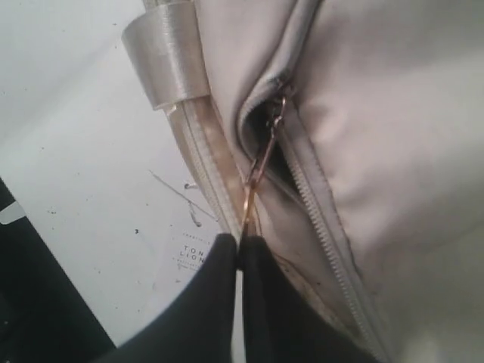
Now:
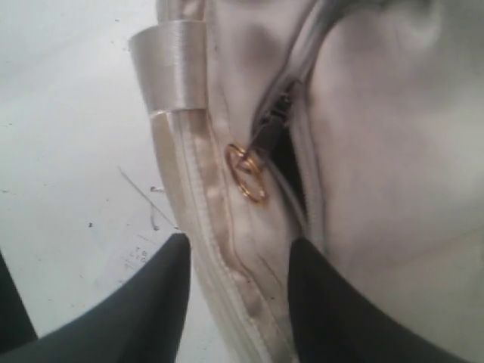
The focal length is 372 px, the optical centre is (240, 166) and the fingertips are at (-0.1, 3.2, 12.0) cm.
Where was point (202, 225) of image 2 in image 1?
[227, 219]
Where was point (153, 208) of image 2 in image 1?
[191, 204]
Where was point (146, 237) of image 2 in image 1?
[191, 234]
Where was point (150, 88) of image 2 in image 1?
[149, 82]
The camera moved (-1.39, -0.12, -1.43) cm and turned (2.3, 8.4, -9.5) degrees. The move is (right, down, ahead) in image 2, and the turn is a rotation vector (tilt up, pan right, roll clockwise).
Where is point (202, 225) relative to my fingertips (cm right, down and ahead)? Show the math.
In image 1: (227, 219)
Lens distortion: small
Without the rotation = (227, 219) rotated by (-2.3, -8.4, 9.5) degrees = (162, 228)
Disparity in x = 162 − 202 = -40 px
Pixels from centre = 162 − 240 = -78 px
Depth = (focal length × move right − pixels from centre × move ahead) ÷ disparity = (372 × (-1.39) − (-78) × (-1.43)) ÷ (-40) = (-517.08 − 111.54) ÷ (-40) = -628.62 ÷ (-40) = 15.7 cm
Right of the camera = (x − centre x) × depth ÷ focal length = (202 − 240) × 15.7 ÷ 372 = -1.6 cm
Down from the camera = (y − centre y) × depth ÷ focal length = (225 − 166) × 15.7 ÷ 372 = 2.5 cm
Offset = (right, down, depth) − fingertips = (-1.6, 2.5, 15.7) − (-0.1, 3.2, 12.0) = (-1.5, -0.7, 3.7) cm
Between the fingers? no
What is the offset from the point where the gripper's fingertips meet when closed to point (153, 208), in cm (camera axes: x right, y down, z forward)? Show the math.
In image 1: (191, 204)
Lens distortion: small
Without the rotation = (191, 204) rotated by (-2.3, -8.4, 9.5) degrees = (127, 207)
Disparity in x = 127 − 153 = -26 px
Pixels from centre = 127 − 240 = -113 px
Depth = (focal length × move right − pixels from centre × move ahead) ÷ disparity = (372 × (-1.39) − (-113) × (-1.43)) ÷ (-26) = (-517.08 − 161.59) ÷ (-26) = -678.67 ÷ (-26) = 26.1 cm
Right of the camera = (x − centre x) × depth ÷ focal length = (153 − 240) × 26.1 ÷ 372 = -6.1 cm
Down from the camera = (y − centre y) × depth ÷ focal length = (208 − 166) × 26.1 ÷ 372 = 2.9 cm
Offset = (right, down, depth) − fingertips = (-6.1, 2.9, 26.1) − (-0.1, 3.2, 12.0) = (-6.0, -0.3, 14.1) cm
Between the fingers? no
